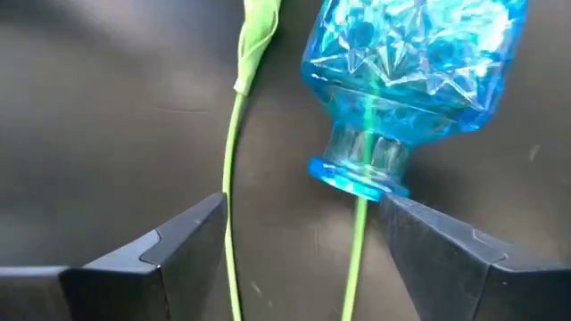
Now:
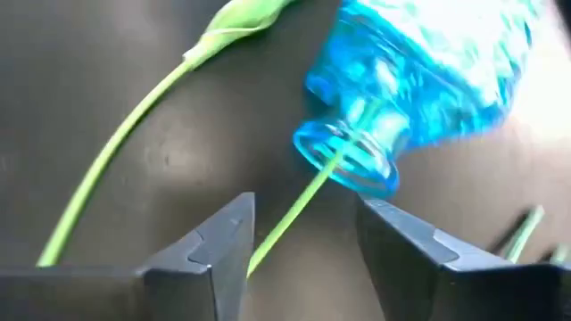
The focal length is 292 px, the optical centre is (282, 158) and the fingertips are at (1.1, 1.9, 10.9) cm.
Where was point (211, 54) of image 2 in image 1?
[251, 78]
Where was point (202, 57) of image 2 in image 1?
[247, 84]
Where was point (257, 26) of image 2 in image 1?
[271, 30]
